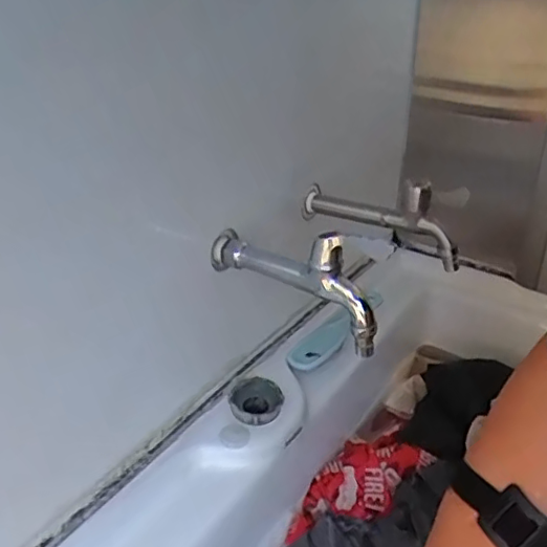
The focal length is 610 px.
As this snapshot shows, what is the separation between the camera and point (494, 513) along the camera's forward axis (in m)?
0.38

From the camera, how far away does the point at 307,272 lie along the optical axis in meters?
0.51

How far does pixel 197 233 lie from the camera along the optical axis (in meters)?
0.58

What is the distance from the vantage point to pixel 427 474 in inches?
25.57

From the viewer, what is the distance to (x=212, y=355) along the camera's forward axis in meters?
0.68

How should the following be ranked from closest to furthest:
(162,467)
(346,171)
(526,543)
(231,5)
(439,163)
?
(526,543) → (231,5) → (162,467) → (346,171) → (439,163)

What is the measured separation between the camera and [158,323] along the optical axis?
2.018 ft

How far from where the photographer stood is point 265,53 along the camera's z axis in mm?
555

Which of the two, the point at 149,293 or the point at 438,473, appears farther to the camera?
the point at 438,473

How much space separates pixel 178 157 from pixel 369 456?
14.94 inches

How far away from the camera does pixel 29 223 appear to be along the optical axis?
43.1 cm

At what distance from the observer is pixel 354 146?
743mm

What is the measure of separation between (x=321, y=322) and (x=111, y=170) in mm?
374

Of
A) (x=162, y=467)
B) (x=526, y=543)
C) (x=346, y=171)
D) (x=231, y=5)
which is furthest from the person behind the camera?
(x=346, y=171)

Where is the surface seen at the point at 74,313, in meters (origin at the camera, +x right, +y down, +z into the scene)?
(-0.173, 0.035, 0.540)

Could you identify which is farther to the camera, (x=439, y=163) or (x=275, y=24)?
(x=439, y=163)

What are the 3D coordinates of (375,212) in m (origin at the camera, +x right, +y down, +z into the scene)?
(0.105, -0.063, 0.621)

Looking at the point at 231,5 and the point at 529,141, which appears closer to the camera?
the point at 231,5

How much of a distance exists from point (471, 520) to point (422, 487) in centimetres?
24.5

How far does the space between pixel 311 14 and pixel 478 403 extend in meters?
0.49

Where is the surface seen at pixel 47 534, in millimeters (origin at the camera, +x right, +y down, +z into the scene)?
(-174, 202, 477)

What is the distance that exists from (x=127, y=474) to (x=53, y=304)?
159mm

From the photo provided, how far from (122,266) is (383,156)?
1.365 feet
